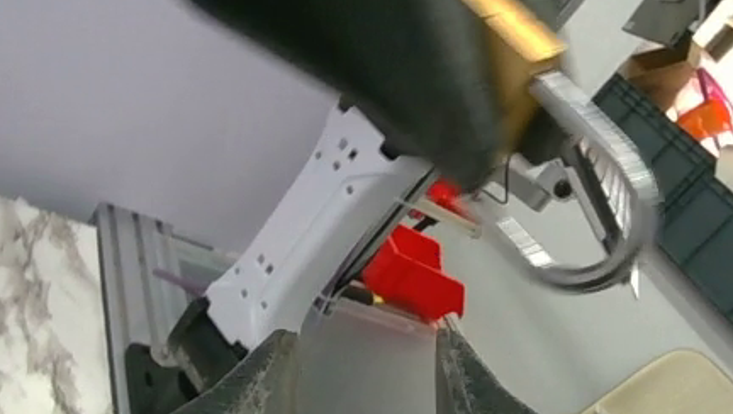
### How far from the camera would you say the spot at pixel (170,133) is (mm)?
809 millimetres

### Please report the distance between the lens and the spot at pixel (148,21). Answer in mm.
731 millimetres

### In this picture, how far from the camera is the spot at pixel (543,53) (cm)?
12.5 centimetres

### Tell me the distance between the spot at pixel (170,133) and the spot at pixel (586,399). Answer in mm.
2142 millimetres

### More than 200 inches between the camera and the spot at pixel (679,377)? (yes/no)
no

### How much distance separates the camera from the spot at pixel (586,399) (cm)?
254.6 centimetres

